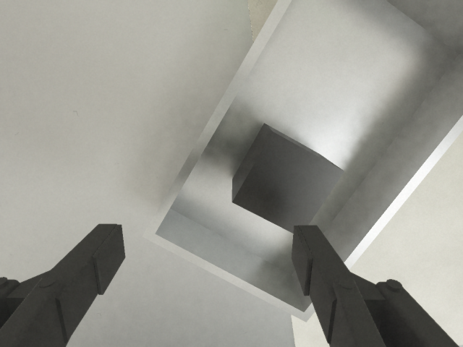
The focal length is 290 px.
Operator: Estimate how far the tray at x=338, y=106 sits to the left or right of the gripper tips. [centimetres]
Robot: 8.0 centimetres to the right
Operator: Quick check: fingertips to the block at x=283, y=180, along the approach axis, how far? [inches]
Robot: approximately 0.9 inches
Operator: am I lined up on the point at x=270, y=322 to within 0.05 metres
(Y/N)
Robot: N
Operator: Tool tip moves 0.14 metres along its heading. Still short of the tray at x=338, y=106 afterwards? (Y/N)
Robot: N
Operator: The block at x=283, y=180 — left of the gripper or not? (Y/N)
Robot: N
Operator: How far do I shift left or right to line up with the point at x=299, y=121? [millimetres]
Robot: 55 millimetres to the right
